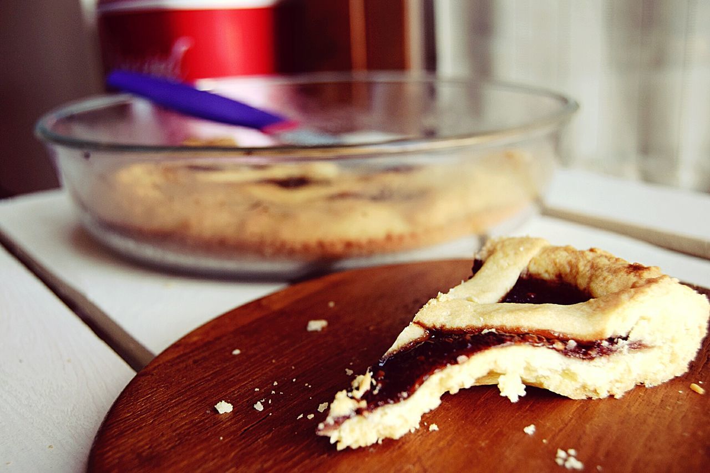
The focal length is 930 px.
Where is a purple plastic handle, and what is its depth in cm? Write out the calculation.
Location: (194, 100)
Edges: (107, 77), (289, 121)
Size in the image = sqrt((289 - 107)^2 + (121 - 77)^2) = 187 px
Physical size: about 10.9 cm
Distance = focal length * physical size / size in the image = 930 * 10.9 / 187 = 54.2 cm
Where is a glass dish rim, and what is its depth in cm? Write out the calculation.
Location: (329, 148)
Edges: (35, 131), (576, 110)
Size in the image = sqrt((576 - 35)^2 + (131 - 110)^2) = 541 px
Physical size: about 25.7 cm
Distance = focal length * physical size / size in the image = 930 * 25.7 / 541 = 44.2 cm
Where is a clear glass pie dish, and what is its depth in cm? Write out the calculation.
Location: (309, 188)
Edges: (66, 188), (556, 154)
Size in the image = sqrt((556 - 66)^2 + (188 - 154)^2) = 491 px
Physical size: about 24.3 cm
Distance = focal length * physical size / size in the image = 930 * 24.3 / 491 = 46.0 cm
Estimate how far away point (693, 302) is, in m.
0.356
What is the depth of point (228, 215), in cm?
44.5
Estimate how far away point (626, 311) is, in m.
0.345
